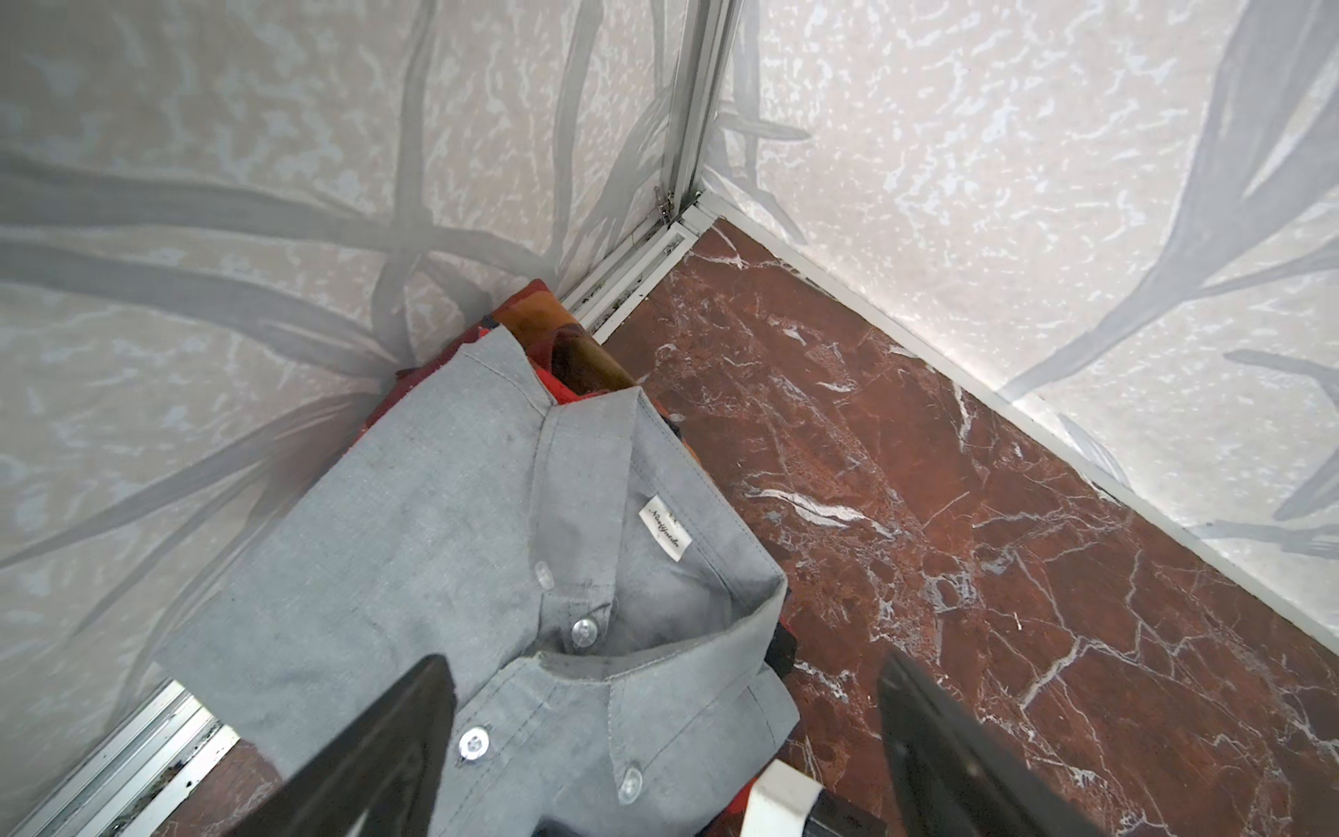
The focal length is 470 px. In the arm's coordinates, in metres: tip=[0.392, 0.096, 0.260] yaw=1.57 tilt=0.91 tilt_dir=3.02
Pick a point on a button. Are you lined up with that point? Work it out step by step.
Button: pixel (476, 736)
Where the gripper would land if it went straight down: (619, 669)
Error right in the image ≈ -0.060 m
Error up in the image ≈ -0.024 m
Image right, in the arm's axes = (cos(yaw), sin(yaw)) = (cos(1.57), sin(1.57)) = (0.001, 1.000)
Image up, in the arm's axes = (-sin(yaw), cos(yaw)) = (-1.000, 0.001)
Move = error right * image right + error up * image up = -0.060 * (0.001, 1.000) + (-0.024) * (-1.000, 0.001) = (0.024, -0.060) m
Target = tip + move = (0.392, 0.096) + (0.024, -0.060) = (0.416, 0.036) m
Distance to move = sqrt(0.024^2 + (-0.060)^2) = 0.065 m
Lined up (within 0.02 m)? 0.065 >= 0.02, so no
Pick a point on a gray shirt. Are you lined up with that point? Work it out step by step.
Gray shirt: pixel (471, 536)
Where the gripper would land if it went straight down: (619, 669)
Error right in the image ≈ -0.072 m
Error up in the image ≈ 0.054 m
Image right, in the arm's axes = (cos(yaw), sin(yaw)) = (cos(1.57), sin(1.57)) = (0.001, 1.000)
Image up, in the arm's axes = (-sin(yaw), cos(yaw)) = (-1.000, 0.001)
Move = error right * image right + error up * image up = -0.072 * (0.001, 1.000) + 0.054 * (-1.000, 0.001) = (-0.054, -0.072) m
Target = tip + move = (0.392, 0.096) + (-0.054, -0.072) = (0.338, 0.024) m
Distance to move = sqrt((-0.054)^2 + (-0.072)^2) = 0.090 m
Lined up (within 0.02 m)? 0.090 >= 0.02, so no
